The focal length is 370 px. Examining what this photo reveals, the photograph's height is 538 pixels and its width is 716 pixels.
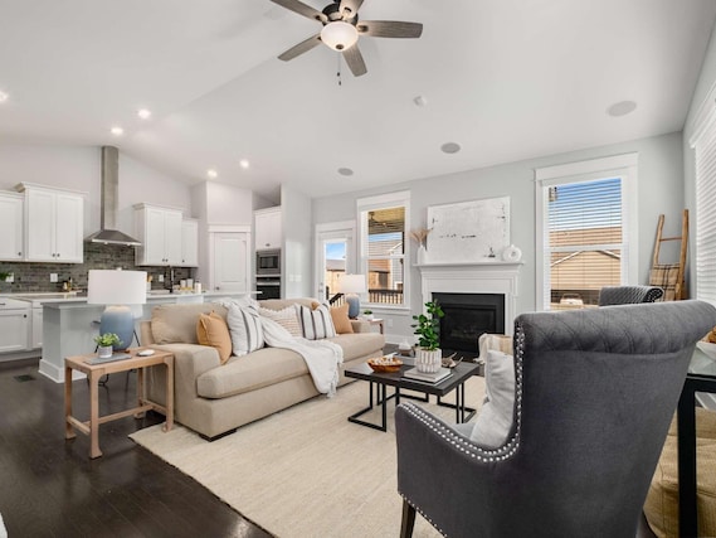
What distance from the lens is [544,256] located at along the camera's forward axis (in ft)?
15.9

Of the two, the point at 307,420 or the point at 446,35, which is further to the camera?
the point at 446,35

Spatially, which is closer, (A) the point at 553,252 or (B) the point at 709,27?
(B) the point at 709,27

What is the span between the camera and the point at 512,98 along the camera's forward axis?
13.0 feet

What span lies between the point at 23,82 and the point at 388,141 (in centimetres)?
402

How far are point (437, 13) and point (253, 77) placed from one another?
2196mm

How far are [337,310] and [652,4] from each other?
3.76m

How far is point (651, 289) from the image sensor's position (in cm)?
273

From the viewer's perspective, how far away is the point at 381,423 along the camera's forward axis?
280 centimetres

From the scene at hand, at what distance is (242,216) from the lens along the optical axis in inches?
295

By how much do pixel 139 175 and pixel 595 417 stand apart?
7.83 meters

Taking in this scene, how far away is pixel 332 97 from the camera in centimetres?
444

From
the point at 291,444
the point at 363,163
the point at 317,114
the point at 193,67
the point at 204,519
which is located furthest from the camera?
the point at 363,163

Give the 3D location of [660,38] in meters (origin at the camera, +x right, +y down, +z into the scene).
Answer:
(2.46, -1.87, 3.07)

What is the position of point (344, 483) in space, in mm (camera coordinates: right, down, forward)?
(-76, 1155, 2013)

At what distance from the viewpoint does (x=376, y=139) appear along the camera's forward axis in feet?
16.6

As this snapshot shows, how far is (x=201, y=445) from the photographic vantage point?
95.4 inches

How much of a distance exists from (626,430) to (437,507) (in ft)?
2.03

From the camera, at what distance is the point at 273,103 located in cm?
469

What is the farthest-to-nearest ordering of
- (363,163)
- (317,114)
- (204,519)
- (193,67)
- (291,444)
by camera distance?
(363,163), (317,114), (193,67), (291,444), (204,519)

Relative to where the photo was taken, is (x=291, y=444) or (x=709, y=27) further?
(x=709, y=27)

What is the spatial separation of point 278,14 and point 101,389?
12.5 ft

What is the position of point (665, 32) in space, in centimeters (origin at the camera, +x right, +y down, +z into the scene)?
(245, -189, 302)
